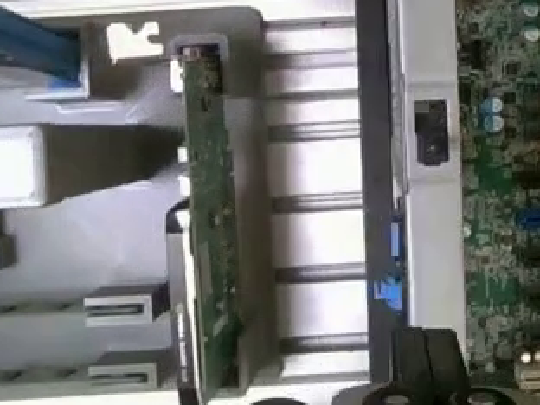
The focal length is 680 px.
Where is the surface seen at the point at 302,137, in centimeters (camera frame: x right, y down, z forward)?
(1.8, -3.6, 37.4)

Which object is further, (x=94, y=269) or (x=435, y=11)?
(x=94, y=269)

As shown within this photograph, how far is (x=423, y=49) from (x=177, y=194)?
0.697 ft

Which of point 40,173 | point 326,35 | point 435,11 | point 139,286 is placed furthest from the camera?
point 139,286

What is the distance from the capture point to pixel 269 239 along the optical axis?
1.256 ft

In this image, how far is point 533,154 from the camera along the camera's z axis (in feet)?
1.110

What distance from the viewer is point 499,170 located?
0.342m

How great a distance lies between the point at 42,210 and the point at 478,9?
0.258m

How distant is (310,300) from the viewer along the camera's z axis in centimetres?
38.3

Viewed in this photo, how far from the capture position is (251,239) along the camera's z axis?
380 millimetres

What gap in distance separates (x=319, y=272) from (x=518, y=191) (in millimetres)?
116

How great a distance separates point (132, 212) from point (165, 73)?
77 millimetres

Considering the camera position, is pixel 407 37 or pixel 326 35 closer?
pixel 407 37

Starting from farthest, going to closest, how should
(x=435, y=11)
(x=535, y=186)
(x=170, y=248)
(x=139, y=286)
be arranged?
1. (x=139, y=286)
2. (x=535, y=186)
3. (x=170, y=248)
4. (x=435, y=11)

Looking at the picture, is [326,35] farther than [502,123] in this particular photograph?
Yes

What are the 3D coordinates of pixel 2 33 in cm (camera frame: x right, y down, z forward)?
(-10.5, -6.7, 28.2)

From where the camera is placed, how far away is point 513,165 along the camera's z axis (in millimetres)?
341

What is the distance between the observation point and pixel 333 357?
38.4 cm

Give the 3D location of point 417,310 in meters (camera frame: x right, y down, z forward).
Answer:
(0.045, 0.033, 0.206)

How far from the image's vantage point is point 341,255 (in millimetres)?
377

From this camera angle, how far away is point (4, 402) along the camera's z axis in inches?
16.23

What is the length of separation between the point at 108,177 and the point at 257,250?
0.095 m

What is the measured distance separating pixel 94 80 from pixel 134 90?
3.3 centimetres
